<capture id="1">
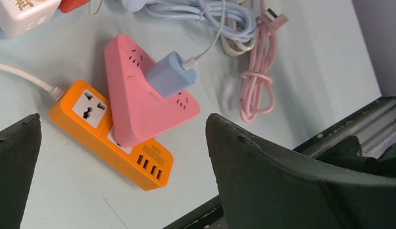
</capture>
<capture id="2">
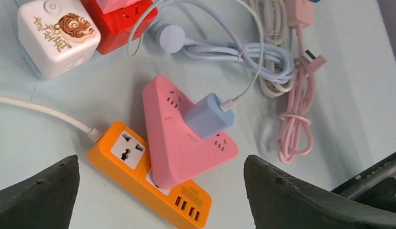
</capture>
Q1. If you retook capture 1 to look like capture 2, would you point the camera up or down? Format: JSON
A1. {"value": "up"}

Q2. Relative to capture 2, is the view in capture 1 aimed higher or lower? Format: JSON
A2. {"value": "lower"}

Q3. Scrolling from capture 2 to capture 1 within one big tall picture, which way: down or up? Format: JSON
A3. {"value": "down"}

